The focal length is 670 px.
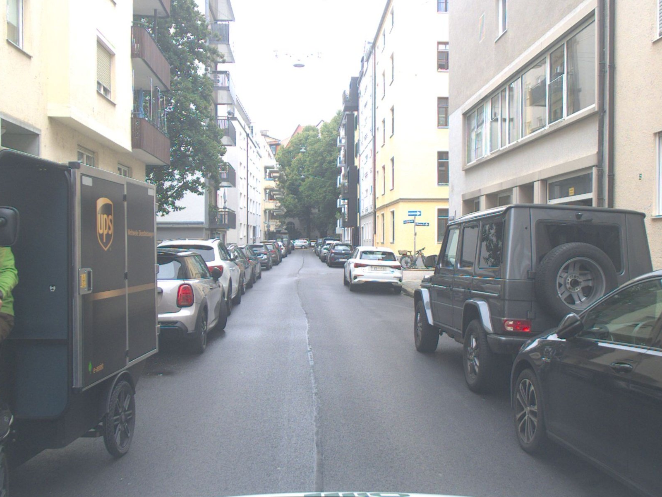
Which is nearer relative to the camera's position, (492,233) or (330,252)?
(492,233)

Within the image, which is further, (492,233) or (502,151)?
(502,151)

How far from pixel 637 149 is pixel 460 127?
13.2 metres

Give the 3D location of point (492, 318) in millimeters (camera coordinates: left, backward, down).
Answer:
(-1703, -7076, 701)

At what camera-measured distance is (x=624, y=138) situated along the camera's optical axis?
40.1 feet

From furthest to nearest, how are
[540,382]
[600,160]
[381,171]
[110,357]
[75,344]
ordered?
[381,171] → [600,160] → [540,382] → [110,357] → [75,344]

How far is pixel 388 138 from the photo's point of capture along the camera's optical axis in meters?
45.6

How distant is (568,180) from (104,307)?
12620 millimetres

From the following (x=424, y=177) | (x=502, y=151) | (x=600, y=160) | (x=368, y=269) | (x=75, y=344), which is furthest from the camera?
(x=424, y=177)

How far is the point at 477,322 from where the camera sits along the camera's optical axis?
24.1 feet

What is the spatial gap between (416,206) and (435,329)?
31.0 metres

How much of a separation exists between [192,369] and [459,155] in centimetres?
1839

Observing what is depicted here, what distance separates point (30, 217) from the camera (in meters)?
4.11

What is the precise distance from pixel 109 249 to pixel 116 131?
15617mm

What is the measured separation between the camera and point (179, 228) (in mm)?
41106

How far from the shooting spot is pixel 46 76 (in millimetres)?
15074

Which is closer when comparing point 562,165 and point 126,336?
point 126,336

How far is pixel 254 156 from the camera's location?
79676 mm

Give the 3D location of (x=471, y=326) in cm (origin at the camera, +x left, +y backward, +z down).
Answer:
(-163, -780, 87)

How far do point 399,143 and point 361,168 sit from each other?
25135 mm

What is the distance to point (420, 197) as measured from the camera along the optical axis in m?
40.5

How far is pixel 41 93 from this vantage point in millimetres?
14735

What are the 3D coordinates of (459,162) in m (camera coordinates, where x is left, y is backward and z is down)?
(-4.78, -24.99, -3.07)
